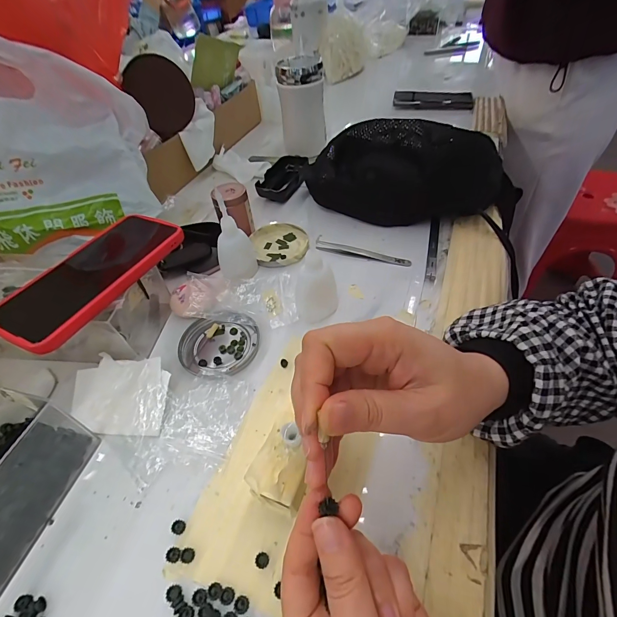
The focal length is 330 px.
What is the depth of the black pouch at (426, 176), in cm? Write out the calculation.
Opposite edges: (304, 177), (520, 189)
True size ≈ 28.4 cm
Apparent size = sqrt((520 - 304)^2 + (189 - 177)^2) = 216 px
Depth = focal length * true size / apparent size = 330 * 28.4 / 216 = 43.4 cm
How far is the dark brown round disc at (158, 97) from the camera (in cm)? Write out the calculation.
Opposite edges: (134, 56), (185, 127)
True size ≈ 13.4 cm
Apparent size = sqrt((185 - 134)^2 + (127 - 56)^2) = 87 px
Depth = focal length * true size / apparent size = 330 * 13.4 / 87 = 50.8 cm
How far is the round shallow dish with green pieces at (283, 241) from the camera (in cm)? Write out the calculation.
Opposite edges: (250, 239), (309, 239)
True size ≈ 7.8 cm
Apparent size = 309 - 250 = 59 px
Depth = focal length * true size / apparent size = 330 * 7.8 / 59 = 43.6 cm
